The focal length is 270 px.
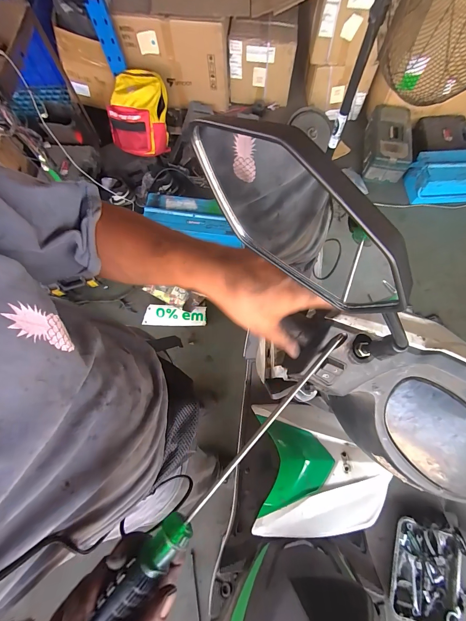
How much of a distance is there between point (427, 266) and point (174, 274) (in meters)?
1.64

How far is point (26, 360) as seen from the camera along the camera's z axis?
214mm

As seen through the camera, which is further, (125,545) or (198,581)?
(198,581)

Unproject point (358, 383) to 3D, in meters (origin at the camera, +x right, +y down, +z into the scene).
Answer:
(0.145, 0.085, 0.304)

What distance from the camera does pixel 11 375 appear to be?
205 mm

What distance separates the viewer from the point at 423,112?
1693 mm

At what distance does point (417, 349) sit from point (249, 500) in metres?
0.80

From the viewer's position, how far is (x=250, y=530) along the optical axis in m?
0.77

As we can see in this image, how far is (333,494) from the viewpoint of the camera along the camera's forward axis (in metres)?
0.77

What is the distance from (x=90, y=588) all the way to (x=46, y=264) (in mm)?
310

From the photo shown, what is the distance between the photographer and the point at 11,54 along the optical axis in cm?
109.2

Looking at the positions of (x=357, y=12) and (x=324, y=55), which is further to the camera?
(x=324, y=55)

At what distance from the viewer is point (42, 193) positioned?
267 mm

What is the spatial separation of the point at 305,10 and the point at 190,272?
6.448 feet

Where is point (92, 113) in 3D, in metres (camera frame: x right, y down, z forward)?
(-0.938, -1.320, 1.889)

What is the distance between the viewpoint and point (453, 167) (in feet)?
4.64

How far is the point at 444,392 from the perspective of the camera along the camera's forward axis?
0.972 feet

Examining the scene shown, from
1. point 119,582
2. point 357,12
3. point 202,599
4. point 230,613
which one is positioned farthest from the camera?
point 357,12

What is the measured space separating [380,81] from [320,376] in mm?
2085

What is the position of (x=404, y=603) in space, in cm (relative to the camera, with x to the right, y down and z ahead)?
(68.7, 117.4, 103.4)

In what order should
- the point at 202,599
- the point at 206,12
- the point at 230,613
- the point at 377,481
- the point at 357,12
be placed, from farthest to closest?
the point at 206,12, the point at 357,12, the point at 202,599, the point at 377,481, the point at 230,613

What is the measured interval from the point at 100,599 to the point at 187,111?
2.09 metres

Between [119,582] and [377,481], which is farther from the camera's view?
[377,481]
